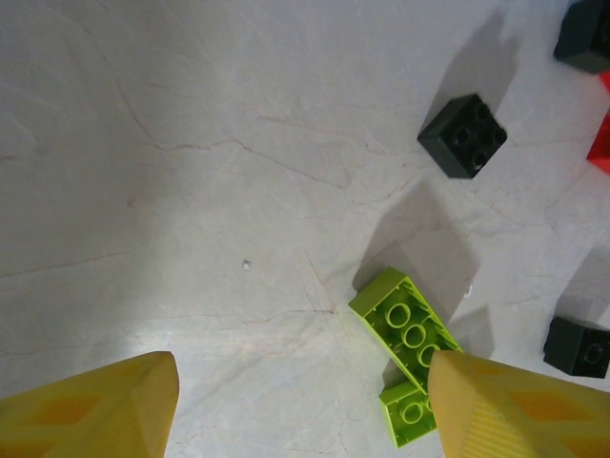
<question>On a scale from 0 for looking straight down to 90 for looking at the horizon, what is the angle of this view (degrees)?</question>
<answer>18 degrees</answer>
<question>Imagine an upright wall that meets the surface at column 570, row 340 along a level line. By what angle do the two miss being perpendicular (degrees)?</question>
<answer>88 degrees</answer>
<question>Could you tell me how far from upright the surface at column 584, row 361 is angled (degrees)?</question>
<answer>87 degrees</answer>
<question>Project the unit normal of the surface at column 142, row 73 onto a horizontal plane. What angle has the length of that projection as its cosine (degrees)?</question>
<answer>90 degrees</answer>
